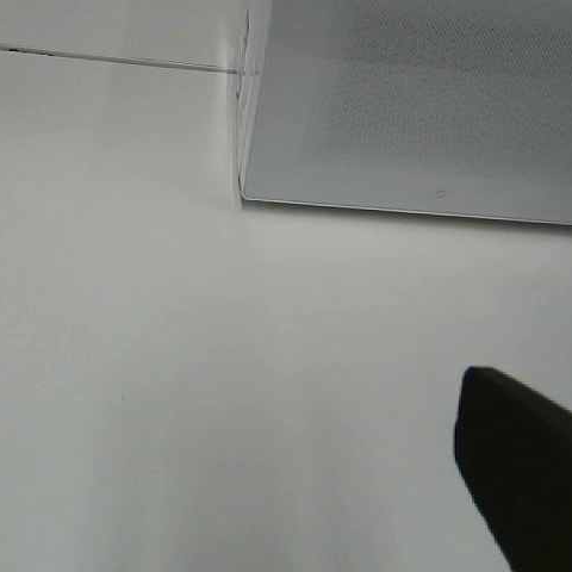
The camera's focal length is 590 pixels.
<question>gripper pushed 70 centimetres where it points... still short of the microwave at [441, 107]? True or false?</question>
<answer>False</answer>
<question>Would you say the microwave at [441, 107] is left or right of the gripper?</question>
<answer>Right</answer>
